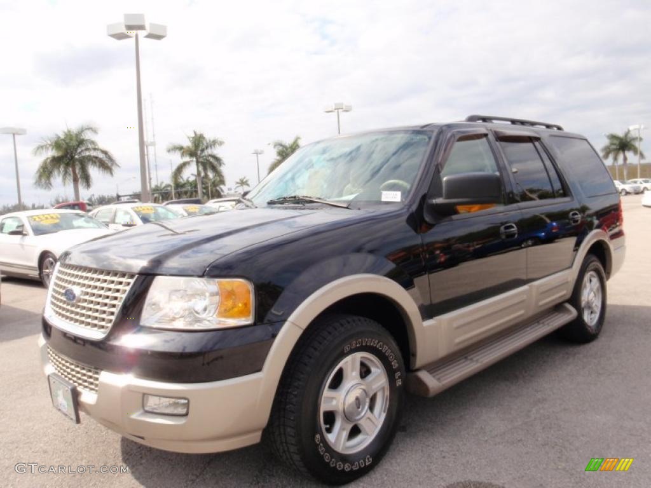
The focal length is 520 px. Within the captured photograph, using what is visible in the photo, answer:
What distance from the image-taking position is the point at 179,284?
2.22 meters

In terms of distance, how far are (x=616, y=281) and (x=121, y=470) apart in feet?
23.5

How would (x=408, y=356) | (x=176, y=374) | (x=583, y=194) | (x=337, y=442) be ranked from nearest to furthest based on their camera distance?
(x=176, y=374) < (x=337, y=442) < (x=408, y=356) < (x=583, y=194)

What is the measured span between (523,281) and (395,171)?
4.18ft

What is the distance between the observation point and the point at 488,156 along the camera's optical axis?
3711mm

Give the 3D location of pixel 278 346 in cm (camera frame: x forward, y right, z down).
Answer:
(221, -20, 44)

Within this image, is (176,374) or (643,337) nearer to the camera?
(176,374)

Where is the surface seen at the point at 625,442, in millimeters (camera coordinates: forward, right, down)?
(2877, 1675, 1108)

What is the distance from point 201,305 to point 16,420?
86.4 inches

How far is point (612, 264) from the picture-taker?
5008mm

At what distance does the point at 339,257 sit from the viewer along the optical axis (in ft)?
8.26

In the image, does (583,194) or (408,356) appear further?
(583,194)

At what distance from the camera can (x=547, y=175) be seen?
4.21 metres

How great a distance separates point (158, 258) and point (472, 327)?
1951 mm

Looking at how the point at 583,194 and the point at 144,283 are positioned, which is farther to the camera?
the point at 583,194

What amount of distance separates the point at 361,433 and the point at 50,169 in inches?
1430

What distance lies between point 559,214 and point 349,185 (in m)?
1.86

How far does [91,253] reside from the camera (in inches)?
102

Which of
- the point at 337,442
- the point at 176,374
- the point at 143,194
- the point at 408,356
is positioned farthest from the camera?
the point at 143,194

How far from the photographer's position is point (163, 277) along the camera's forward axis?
7.34ft

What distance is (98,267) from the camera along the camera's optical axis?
246cm

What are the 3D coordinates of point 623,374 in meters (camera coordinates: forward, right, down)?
(3.89, 2.24, 0.98)

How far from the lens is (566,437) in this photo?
295cm
